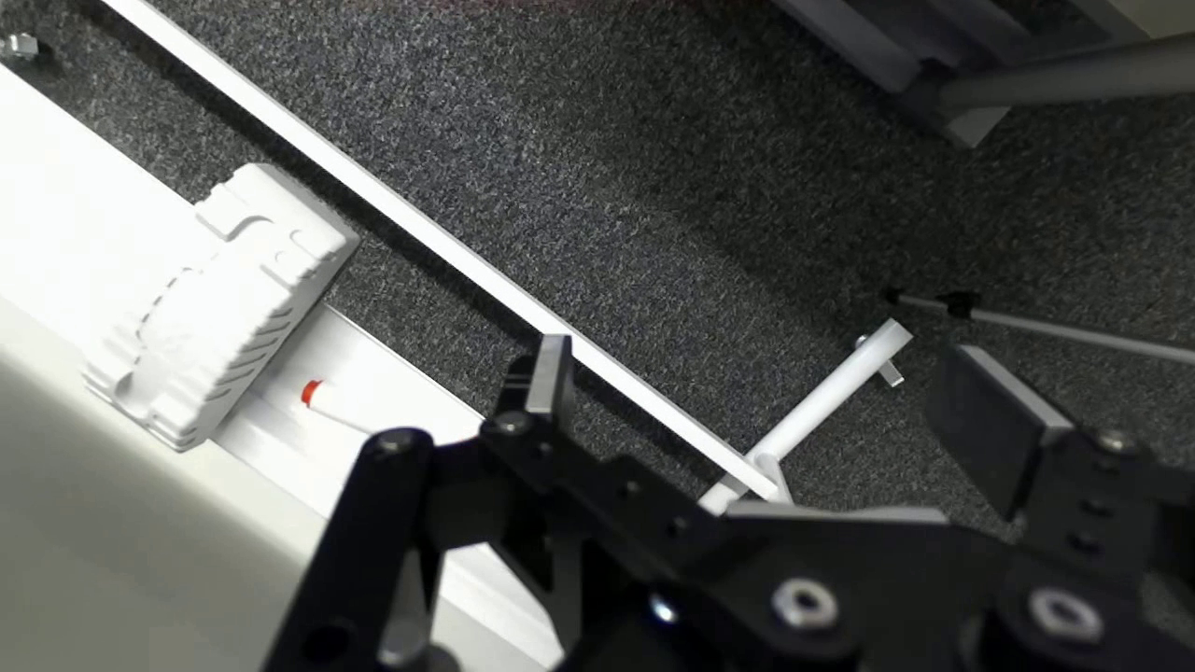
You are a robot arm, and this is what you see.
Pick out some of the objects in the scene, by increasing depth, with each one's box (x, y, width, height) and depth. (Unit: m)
white plastic box: [84, 164, 275, 287], 0.284 m
white marker with red tip: [301, 380, 95, 54], 0.348 m
grey metal stand: [774, 0, 421, 147], 0.828 m
grey metal stand: [884, 289, 311, 76], 0.848 m
white metal frame: [699, 319, 213, 195], 0.900 m

